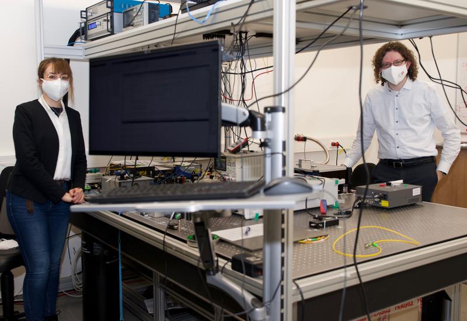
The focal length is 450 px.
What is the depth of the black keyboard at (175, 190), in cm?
98.1
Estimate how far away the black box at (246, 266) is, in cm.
130.2
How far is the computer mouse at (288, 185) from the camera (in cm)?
96.5
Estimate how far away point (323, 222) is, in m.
1.816
